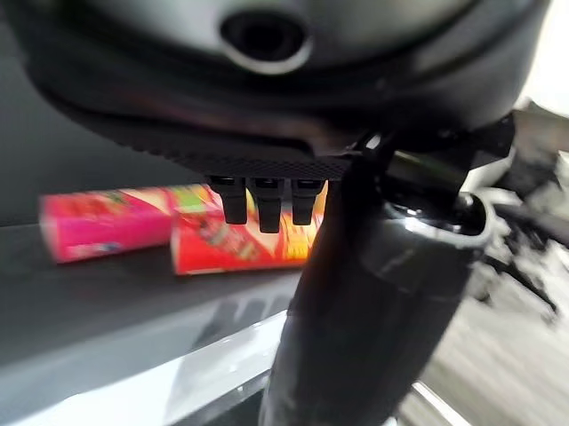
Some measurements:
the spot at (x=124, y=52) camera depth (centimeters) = 3.9
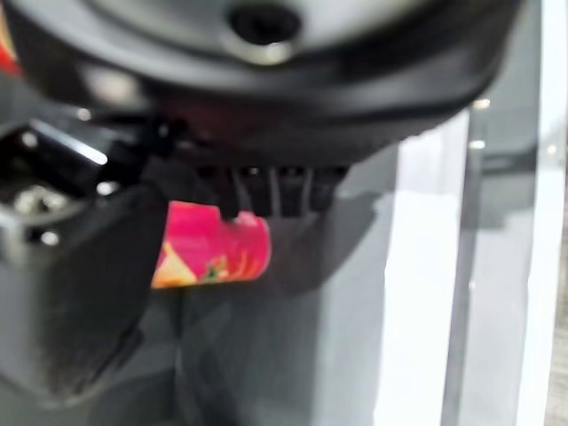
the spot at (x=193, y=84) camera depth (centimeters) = 4.7
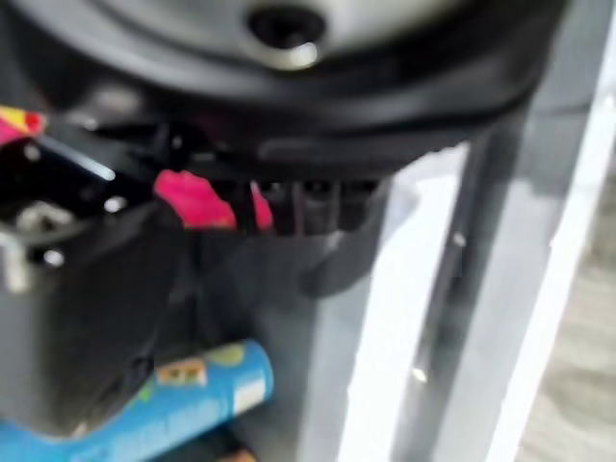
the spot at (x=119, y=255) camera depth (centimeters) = 6.5
